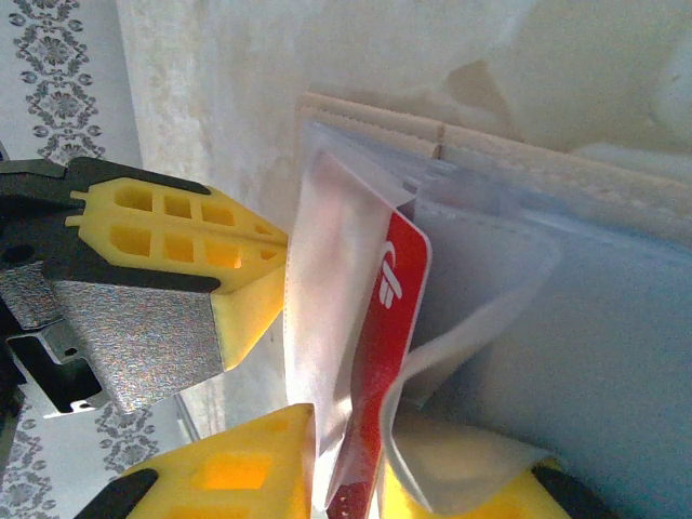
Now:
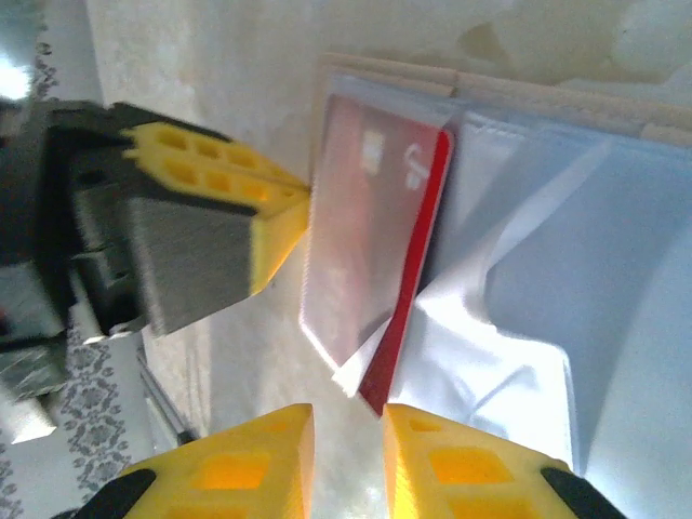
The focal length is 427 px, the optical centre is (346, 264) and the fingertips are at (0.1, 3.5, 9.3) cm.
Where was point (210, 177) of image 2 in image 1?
[170, 243]
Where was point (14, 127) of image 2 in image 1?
out of view
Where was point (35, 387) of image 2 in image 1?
out of view
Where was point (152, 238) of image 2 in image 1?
[94, 318]
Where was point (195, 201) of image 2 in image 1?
[140, 278]
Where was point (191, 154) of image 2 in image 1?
[155, 213]
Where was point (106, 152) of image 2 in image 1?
[47, 220]
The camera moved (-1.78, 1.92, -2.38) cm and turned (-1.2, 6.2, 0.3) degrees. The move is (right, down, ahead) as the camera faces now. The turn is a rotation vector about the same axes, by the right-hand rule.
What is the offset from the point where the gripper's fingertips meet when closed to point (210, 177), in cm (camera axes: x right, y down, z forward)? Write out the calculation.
Match in image 1: (170, 243)
Lens distortion: small
Corrected for the turn = (170, 243) rotated by (1.2, -6.2, -0.3) degrees = (113, 234)
Parallax in x = 113 - 210 = -97 px
Pixels from centre = 113 - 346 = -233 px
Depth = (focal length * move right - pixels from centre * move ahead) / parallax = (427 * (-1.78) - (-233) * (-2.38)) / (-97) = (-760.06 - 554.54) / (-97) = -1314.6 / (-97) = 13.6 cm
Right of the camera = (x - centre x) * depth / focal length = (210 - 346) * 13.6 / 427 = -4.3 cm
Down from the camera = (y - centre y) * depth / focal length = (177 - 264) * 13.6 / 427 = -2.8 cm
Offset = (right, down, depth) - fingertips = (-4.3, -2.8, 13.6) - (0.1, 3.5, 9.3) = (-4.4, -6.3, 4.3) cm
Between the fingers? no
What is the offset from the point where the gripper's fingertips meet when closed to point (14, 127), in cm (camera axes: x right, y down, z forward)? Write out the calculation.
Match in image 1: out of view, so can't triangulate
Estimated depth ~ 12.0 cm
Right of the camera ~ -9.5 cm
Down from the camera ~ -3.9 cm
Offset = (right, down, depth) - fingertips = (-9.5, -3.9, 12.0) - (0.1, 3.5, 9.3) = (-9.6, -7.4, 2.7) cm
Between the fingers? no
